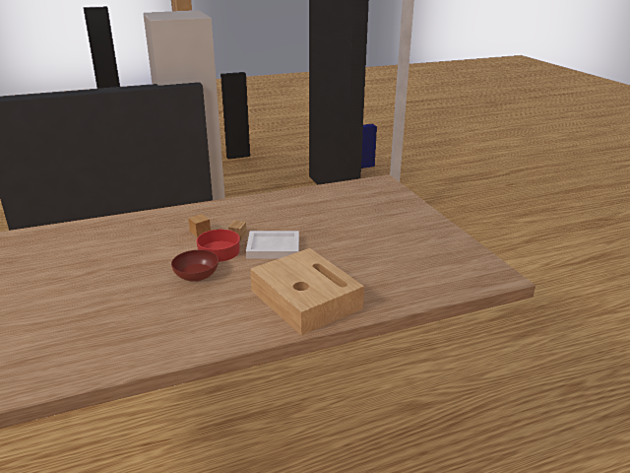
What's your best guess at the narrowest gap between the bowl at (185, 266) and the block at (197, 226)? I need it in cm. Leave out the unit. 10.6
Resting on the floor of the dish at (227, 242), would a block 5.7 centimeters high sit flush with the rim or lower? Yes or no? no
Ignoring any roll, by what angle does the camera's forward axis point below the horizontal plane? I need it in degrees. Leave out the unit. 28
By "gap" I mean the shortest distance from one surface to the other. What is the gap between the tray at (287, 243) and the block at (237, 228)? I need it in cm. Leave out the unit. 1.4
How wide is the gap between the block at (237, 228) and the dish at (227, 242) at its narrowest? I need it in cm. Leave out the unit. 1.1
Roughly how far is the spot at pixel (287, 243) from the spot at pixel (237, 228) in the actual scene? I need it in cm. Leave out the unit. 11.1
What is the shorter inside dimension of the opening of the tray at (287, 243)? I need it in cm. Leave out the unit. 6.7
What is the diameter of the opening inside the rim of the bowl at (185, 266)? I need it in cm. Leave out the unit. 8.4
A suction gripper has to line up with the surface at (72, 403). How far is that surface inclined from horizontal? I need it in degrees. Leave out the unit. 90
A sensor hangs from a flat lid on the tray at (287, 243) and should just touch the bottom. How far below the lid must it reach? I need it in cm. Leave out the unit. 0.8
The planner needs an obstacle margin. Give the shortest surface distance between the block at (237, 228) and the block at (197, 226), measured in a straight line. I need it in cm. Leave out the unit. 4.8
